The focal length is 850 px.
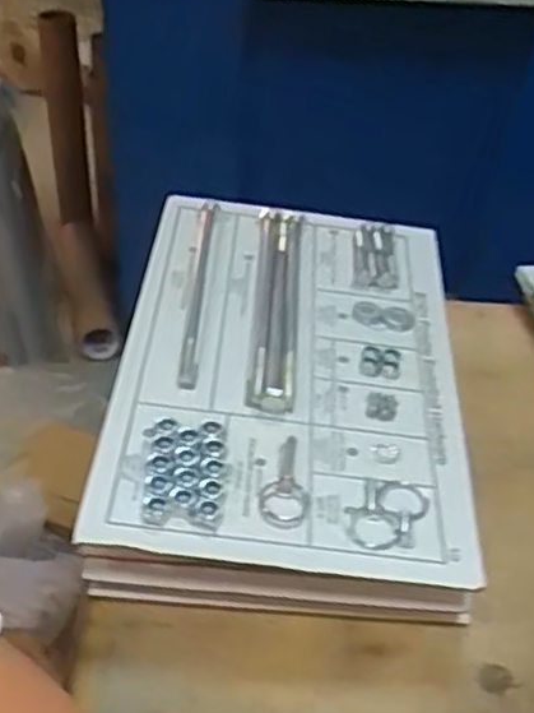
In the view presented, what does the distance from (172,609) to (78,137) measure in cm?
183.7

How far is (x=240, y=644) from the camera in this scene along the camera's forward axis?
46.9 centimetres

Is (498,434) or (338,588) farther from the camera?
(498,434)

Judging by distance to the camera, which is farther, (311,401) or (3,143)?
(3,143)

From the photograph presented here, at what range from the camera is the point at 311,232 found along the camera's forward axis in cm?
73.2

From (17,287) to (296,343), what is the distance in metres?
1.177

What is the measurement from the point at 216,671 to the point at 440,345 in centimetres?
29.3

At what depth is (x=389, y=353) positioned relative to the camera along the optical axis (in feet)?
1.998

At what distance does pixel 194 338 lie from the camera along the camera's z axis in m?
0.589

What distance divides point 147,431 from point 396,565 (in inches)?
6.64

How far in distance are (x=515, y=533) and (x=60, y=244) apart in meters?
1.765

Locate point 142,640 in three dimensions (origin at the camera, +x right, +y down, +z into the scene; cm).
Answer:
(-7.1, 16.1, 46.5)

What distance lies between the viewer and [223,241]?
71.5 cm

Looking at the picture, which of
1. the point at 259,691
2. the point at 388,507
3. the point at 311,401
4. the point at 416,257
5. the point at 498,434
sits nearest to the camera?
the point at 259,691

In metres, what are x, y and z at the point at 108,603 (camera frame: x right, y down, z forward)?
(-0.092, 0.144, 0.479)

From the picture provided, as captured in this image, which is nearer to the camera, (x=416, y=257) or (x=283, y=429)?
(x=283, y=429)

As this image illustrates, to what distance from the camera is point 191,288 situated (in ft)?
2.143

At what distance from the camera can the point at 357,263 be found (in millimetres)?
708

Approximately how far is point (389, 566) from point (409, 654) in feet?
0.195

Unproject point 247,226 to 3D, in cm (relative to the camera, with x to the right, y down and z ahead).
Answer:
(-1.6, -10.4, 72.7)

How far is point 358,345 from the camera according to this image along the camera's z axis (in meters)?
0.617

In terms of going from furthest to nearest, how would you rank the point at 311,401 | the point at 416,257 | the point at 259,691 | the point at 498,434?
the point at 416,257 → the point at 498,434 → the point at 311,401 → the point at 259,691

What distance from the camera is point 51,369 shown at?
1.777 metres
